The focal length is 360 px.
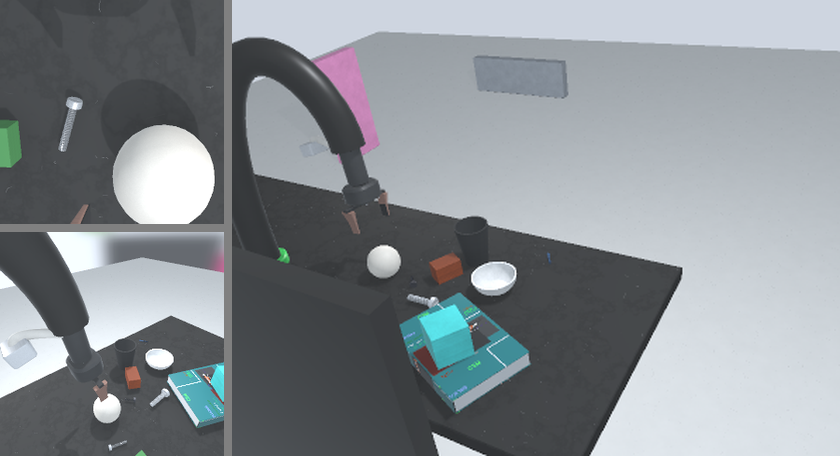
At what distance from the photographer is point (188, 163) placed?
0.697 feet

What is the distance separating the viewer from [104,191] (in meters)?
0.29

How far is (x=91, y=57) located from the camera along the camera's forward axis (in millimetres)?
262

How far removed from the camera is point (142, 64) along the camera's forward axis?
25.6 cm

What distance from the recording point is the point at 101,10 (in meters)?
0.25

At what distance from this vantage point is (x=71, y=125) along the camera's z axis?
27.4 centimetres
